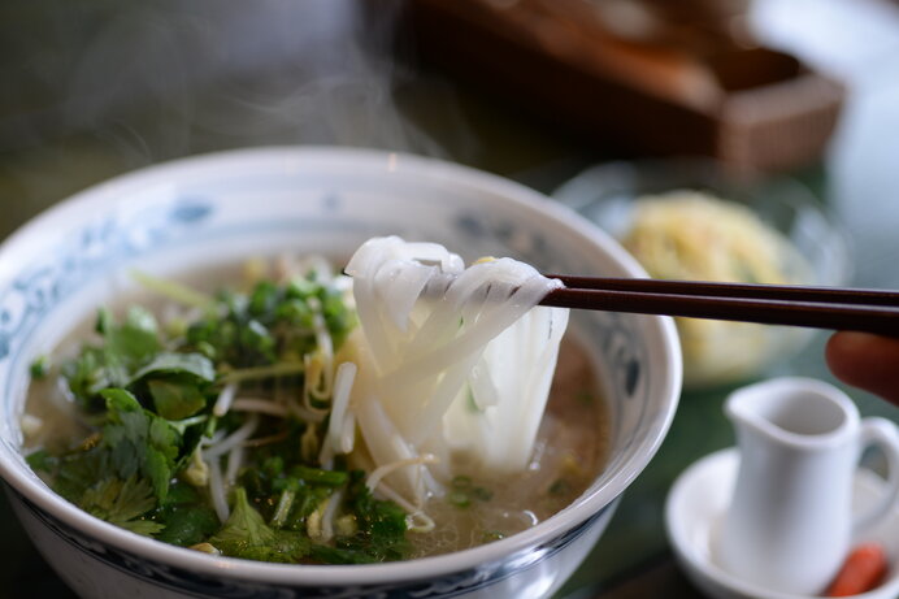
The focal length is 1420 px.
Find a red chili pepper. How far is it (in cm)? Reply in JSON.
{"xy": [860, 571], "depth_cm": 42.1}
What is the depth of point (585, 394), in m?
0.43
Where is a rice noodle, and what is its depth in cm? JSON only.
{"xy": [448, 361], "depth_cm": 37.7}
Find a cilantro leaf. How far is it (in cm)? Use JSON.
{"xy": [139, 441], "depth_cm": 37.3}
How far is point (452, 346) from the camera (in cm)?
37.5
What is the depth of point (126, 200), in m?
0.45
